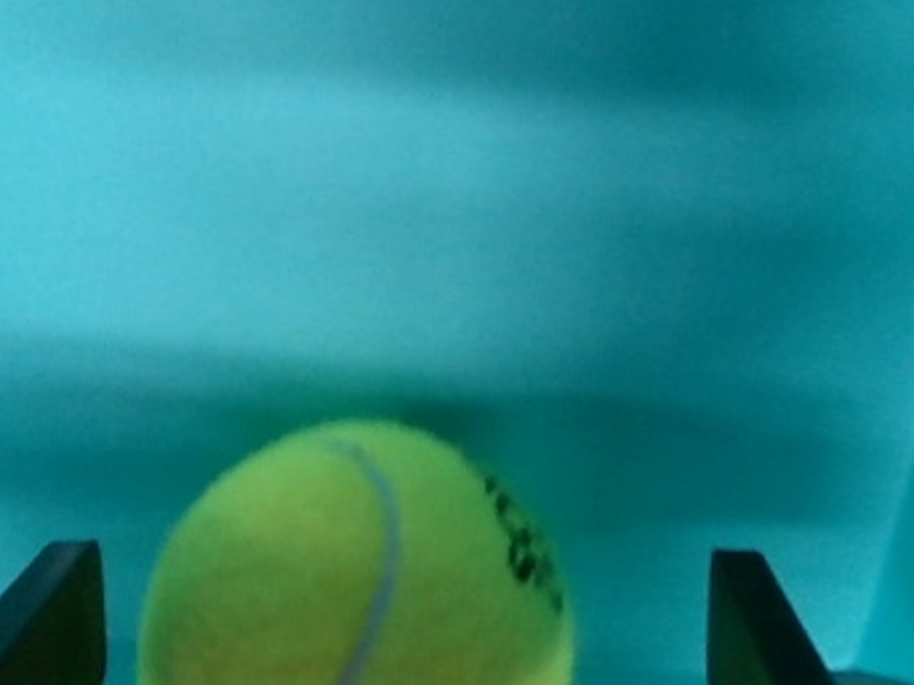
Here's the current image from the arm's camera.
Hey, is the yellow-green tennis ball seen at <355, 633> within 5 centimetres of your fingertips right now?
yes

